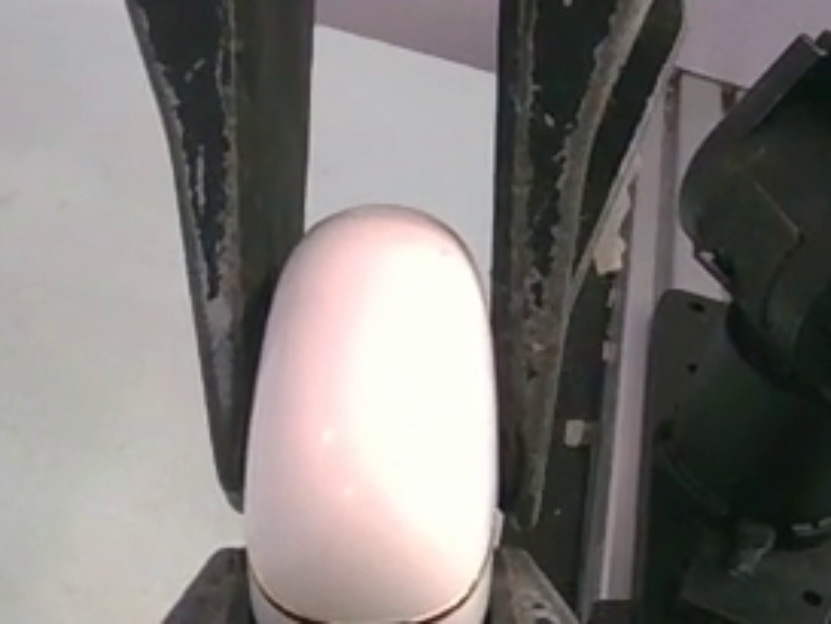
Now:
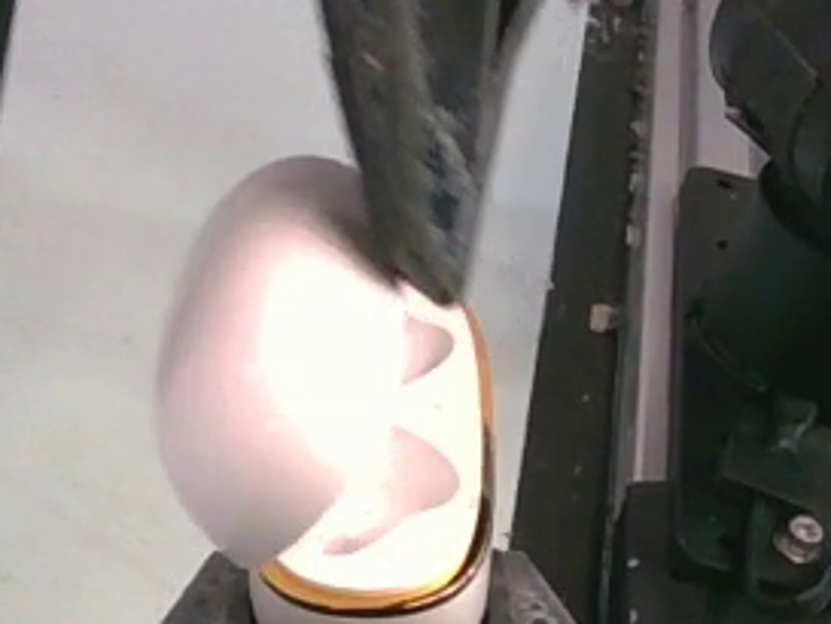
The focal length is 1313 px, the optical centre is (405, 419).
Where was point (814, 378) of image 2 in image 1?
[774, 503]
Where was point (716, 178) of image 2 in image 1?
[689, 300]
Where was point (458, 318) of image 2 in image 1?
moved
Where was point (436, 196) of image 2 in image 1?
moved
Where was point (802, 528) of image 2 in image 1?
out of view
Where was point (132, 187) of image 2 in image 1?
[132, 296]
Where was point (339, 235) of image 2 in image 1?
moved
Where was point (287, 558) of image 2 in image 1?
moved
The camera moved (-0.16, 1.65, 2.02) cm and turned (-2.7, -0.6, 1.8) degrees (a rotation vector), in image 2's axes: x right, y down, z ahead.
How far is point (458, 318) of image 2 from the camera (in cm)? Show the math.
In image 1: it moved, so can't triangulate
Depth: about 12.2 cm
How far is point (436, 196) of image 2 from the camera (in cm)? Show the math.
In image 1: it moved, so can't triangulate
Depth: about 11.4 cm
